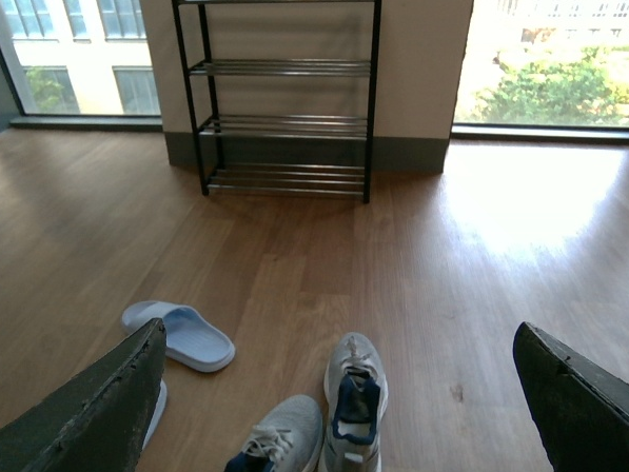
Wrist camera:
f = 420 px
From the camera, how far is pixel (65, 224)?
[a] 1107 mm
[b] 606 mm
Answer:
a
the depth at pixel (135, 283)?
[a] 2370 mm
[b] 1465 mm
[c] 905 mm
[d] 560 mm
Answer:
c
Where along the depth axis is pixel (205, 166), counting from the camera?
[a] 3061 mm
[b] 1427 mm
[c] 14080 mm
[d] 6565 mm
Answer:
b
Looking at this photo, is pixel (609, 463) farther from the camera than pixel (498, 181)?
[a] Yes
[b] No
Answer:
b
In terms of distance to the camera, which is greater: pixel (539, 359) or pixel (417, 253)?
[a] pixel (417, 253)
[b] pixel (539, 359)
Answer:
a
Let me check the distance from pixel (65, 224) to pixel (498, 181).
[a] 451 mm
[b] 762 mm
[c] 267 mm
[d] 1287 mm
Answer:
d
